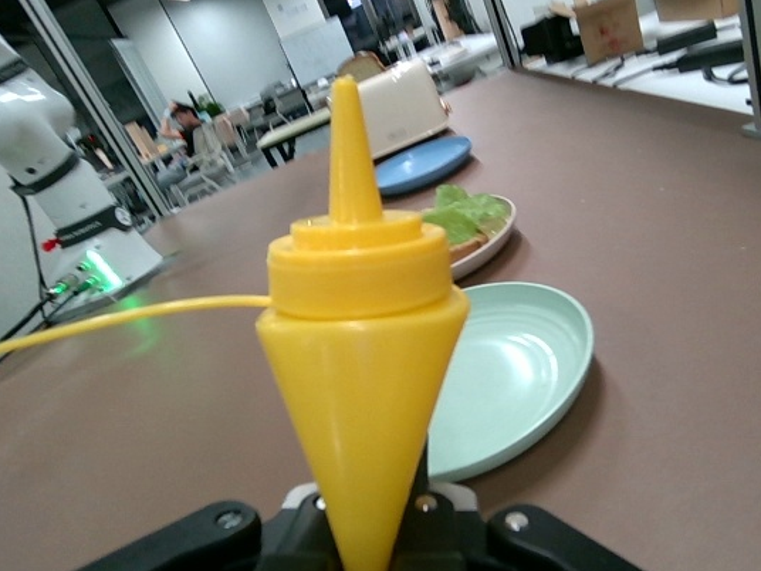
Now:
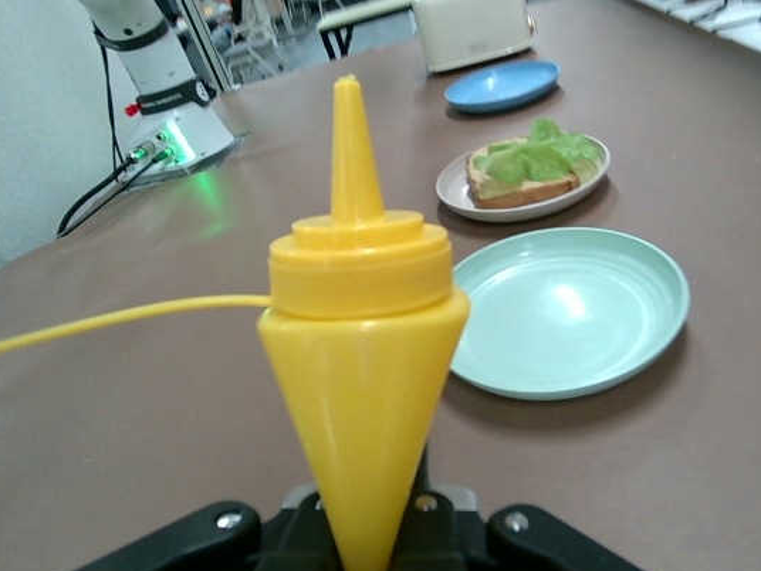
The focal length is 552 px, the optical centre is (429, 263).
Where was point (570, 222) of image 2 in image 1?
[481, 282]
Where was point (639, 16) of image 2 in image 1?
[547, 85]
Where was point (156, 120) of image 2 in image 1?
[76, 251]
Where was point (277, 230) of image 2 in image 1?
[190, 343]
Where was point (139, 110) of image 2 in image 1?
[58, 244]
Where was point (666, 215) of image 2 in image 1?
[576, 258]
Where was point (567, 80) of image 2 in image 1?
[481, 150]
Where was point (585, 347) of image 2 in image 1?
[493, 414]
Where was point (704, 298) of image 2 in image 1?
[618, 337]
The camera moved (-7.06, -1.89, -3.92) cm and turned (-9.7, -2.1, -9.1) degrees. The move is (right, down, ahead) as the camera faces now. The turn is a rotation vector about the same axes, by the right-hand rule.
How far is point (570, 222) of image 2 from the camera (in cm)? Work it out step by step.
In image 1: (481, 282)
Lens distortion: small
Without the rotation = (481, 282) rotated by (9.7, 2.1, 9.1) degrees = (506, 198)
Parallax in x = 506 - 570 = -64 px
Pixels from centre = 506 - 429 = 77 px
Depth = (focal length × move right - pixels from centre × move ahead) / parallax = (552 × (-7.06) - 77 × (-3.92)) / (-64) = (-3897.12 - (-301.84)) / (-64) = -3595.28 / (-64) = 56.2 cm
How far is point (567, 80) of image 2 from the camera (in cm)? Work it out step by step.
In image 1: (481, 150)
Lens distortion: small
Without the rotation = (481, 150) rotated by (9.7, 2.1, 9.1) degrees = (530, 60)
Parallax in x = 530 - 567 = -37 px
Pixels from centre = 530 - 429 = 101 px
Depth = (focal length × move right - pixels from centre × move ahead) / parallax = (552 × (-7.06) - 101 × (-3.92)) / (-37) = (-3897.12 - (-395.92)) / (-37) = -3501.2 / (-37) = 94.6 cm
